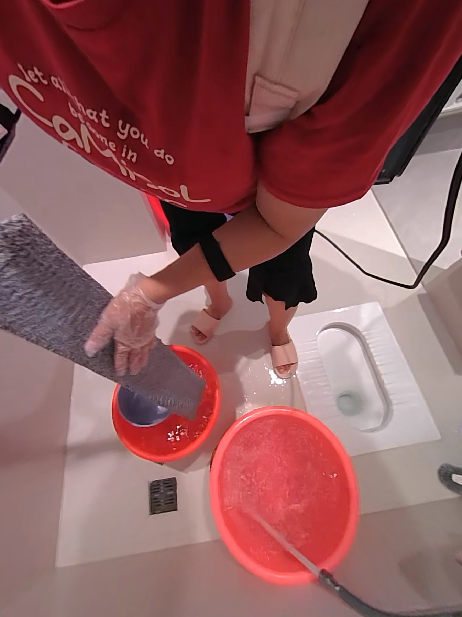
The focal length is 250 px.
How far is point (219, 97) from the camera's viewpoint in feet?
0.447

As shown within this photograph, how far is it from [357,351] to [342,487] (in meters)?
0.567

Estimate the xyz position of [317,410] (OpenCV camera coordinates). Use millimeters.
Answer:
(320, 379, 925)

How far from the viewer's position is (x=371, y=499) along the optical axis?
81.2 cm

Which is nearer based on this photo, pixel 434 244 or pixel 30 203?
pixel 30 203

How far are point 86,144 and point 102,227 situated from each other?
3.306ft

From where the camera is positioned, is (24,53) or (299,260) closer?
(24,53)

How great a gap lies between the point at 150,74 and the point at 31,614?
3.637 ft

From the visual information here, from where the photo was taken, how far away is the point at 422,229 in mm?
1245

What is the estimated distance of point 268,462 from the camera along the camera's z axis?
689 mm

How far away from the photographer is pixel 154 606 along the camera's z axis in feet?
2.174

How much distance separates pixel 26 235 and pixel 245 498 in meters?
0.748

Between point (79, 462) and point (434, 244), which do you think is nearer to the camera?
point (79, 462)

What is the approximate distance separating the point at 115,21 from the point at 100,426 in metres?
1.222

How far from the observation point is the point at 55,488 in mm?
892

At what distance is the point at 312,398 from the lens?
956 mm

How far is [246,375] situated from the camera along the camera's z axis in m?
1.022

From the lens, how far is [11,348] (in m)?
0.876

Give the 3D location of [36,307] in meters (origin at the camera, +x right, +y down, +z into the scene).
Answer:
(-0.222, -0.001, 0.285)

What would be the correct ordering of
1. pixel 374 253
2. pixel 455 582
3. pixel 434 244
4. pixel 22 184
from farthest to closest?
pixel 374 253 > pixel 434 244 > pixel 22 184 > pixel 455 582

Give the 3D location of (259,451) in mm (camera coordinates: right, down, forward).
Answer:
(79, 400, 698)

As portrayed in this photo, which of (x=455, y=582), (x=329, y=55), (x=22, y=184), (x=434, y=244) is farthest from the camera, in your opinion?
(x=434, y=244)

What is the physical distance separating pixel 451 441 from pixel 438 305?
1.717 feet
